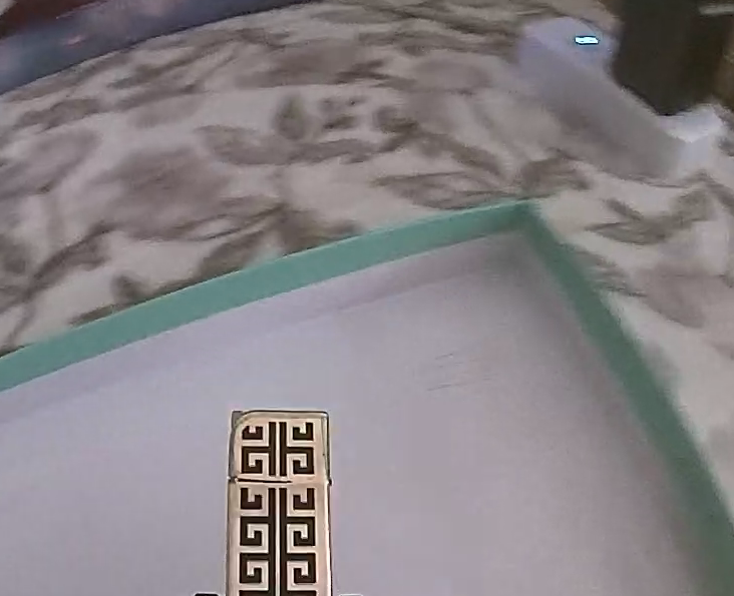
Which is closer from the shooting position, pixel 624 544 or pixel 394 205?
pixel 624 544

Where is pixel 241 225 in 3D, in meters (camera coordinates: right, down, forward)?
(-0.052, -0.031, 0.257)

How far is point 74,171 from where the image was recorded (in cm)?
29.2

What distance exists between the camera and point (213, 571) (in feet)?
0.529

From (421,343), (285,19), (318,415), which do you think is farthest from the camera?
(285,19)

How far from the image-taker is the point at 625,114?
11.21 inches

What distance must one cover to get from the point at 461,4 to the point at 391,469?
13.89 inches

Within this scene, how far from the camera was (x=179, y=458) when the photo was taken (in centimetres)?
18.5

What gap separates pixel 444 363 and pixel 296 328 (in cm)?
5.3

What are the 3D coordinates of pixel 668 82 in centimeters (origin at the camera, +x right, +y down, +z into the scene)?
(14.4, -11.0, 25.8)

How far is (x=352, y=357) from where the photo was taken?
20.9 cm

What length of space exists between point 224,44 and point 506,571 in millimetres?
345

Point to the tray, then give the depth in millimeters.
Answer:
(159, 307), 192 millimeters

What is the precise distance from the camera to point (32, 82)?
371 millimetres

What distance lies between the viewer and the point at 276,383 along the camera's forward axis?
20.2 cm

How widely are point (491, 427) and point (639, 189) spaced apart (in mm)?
157

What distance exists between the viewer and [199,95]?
32.9cm

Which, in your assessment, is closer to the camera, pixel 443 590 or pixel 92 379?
pixel 443 590
